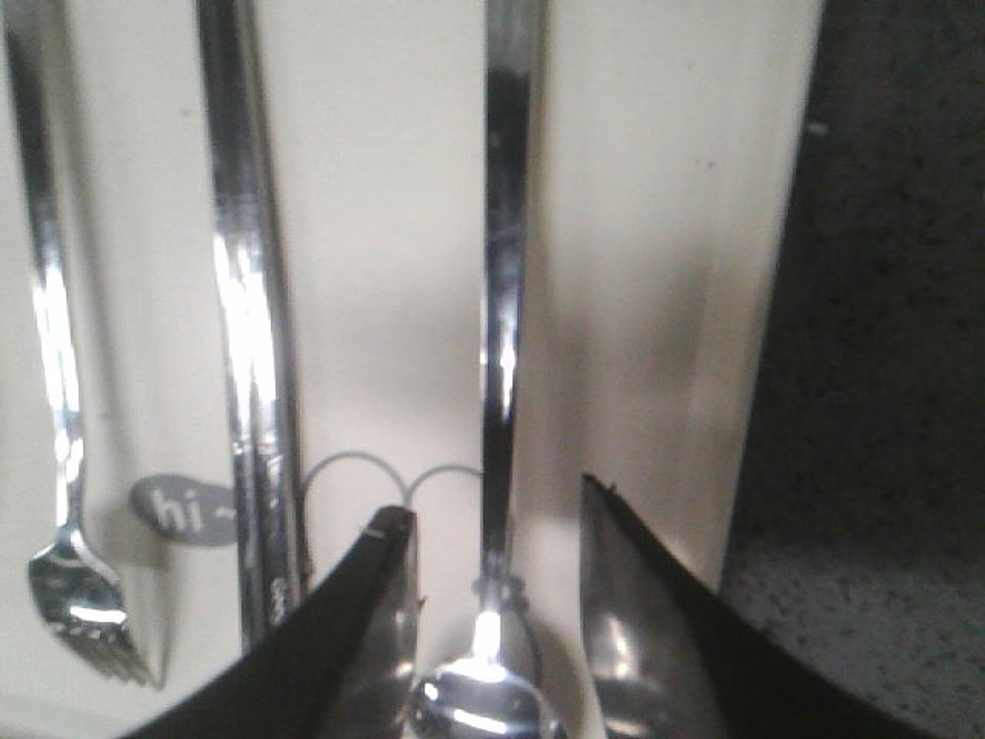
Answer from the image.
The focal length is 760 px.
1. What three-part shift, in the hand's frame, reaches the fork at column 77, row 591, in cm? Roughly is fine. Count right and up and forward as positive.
-9, -4, 4
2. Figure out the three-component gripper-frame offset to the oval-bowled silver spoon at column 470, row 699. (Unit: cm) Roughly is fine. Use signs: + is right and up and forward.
-1, -6, 3
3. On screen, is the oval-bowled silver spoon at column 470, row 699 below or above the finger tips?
below
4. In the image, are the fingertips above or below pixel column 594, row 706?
above
